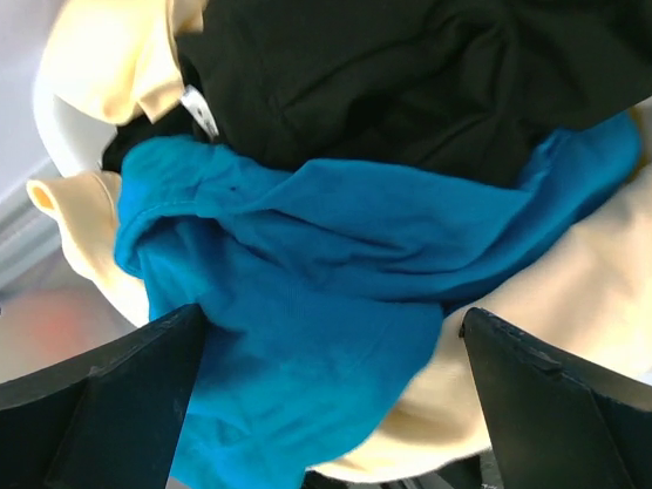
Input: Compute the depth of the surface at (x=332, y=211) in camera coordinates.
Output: Approximately 5.3 inches
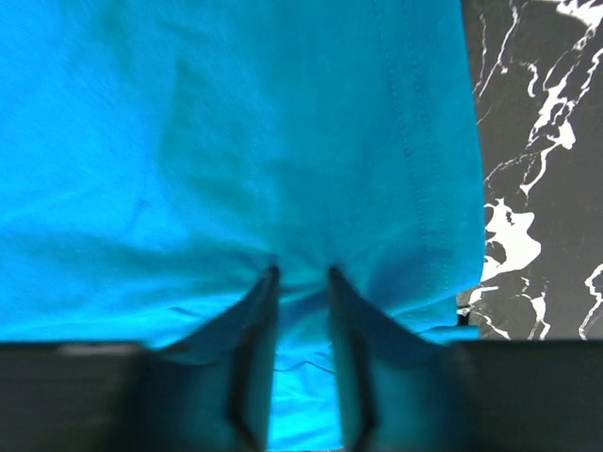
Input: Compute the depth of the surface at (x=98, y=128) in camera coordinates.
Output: Approximately 4.4 inches
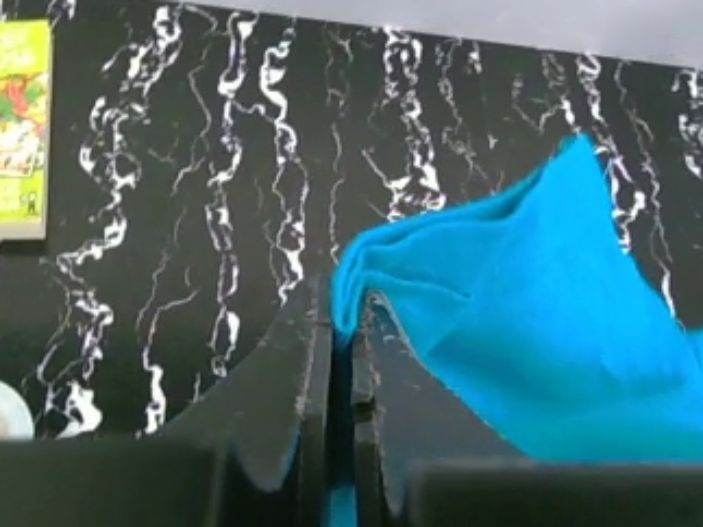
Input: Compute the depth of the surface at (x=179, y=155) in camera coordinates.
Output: Approximately 29.4 inches
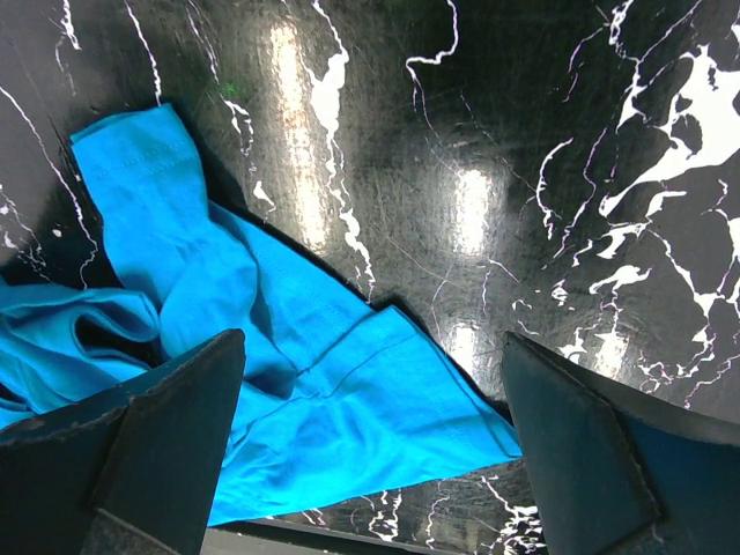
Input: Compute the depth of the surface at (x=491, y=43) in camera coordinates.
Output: Approximately 5.6 inches
